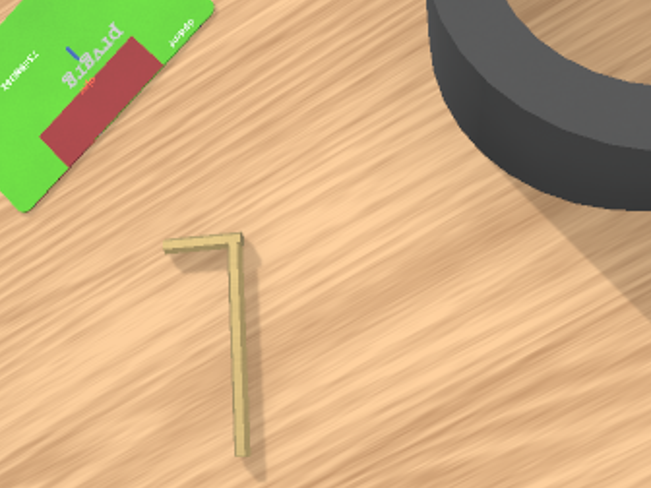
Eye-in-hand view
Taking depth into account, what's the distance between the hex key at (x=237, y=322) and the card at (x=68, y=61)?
Approx. 100 mm
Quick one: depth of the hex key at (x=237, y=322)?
Approx. 215 mm
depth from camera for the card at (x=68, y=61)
Approx. 242 mm
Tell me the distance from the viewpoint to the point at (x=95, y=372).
Approx. 222 mm
